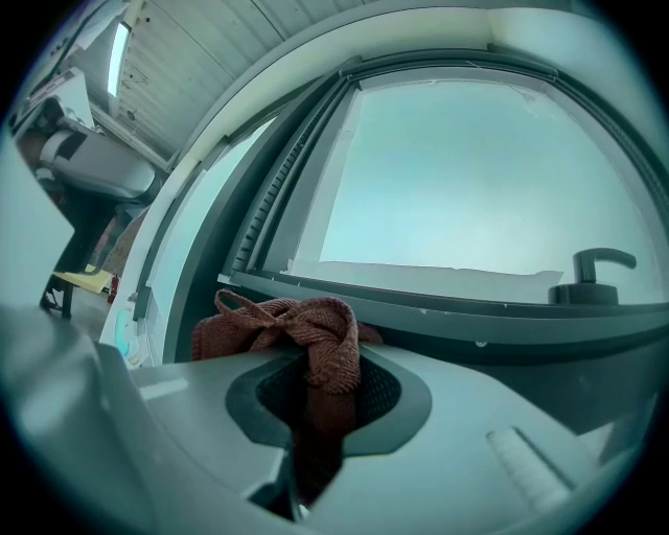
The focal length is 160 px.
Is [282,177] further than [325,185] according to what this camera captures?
No

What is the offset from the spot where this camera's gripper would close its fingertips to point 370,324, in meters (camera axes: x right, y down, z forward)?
(0.029, -0.015, -0.015)

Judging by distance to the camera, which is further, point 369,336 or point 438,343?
point 369,336

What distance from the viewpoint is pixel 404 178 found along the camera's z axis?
0.708 ft

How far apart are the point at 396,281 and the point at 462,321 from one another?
0.10 m

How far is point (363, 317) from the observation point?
0.09 metres

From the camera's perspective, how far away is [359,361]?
7.5cm

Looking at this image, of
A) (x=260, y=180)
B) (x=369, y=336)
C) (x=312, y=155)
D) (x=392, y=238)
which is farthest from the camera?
(x=312, y=155)

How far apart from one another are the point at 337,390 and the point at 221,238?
21.6 centimetres

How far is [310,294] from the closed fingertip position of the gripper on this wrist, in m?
0.03

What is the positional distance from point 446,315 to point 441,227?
0.447 feet

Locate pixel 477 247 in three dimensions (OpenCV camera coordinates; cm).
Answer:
(16.1, -1.7, 14.2)

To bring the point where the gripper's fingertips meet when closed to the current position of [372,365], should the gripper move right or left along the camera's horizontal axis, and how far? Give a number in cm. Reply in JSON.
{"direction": "right", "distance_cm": 2.6}

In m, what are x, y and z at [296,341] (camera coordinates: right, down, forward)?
(-0.020, 0.043, 0.079)

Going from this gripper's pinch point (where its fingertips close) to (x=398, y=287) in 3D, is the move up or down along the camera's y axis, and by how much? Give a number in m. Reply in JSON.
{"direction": "up", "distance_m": 0.024}

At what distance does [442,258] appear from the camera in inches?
6.16

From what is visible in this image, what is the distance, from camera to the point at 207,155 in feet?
5.50

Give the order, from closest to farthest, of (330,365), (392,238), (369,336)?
(330,365), (369,336), (392,238)

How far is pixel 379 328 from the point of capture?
9.0cm

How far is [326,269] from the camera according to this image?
8.57 inches

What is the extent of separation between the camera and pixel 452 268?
0.488 ft

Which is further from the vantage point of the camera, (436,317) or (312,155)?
(312,155)

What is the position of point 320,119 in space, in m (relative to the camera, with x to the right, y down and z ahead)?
(-0.030, -0.318, 0.281)

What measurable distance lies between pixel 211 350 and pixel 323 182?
0.30m

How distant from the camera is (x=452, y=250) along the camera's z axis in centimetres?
15.4

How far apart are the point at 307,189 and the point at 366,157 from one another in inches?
5.17
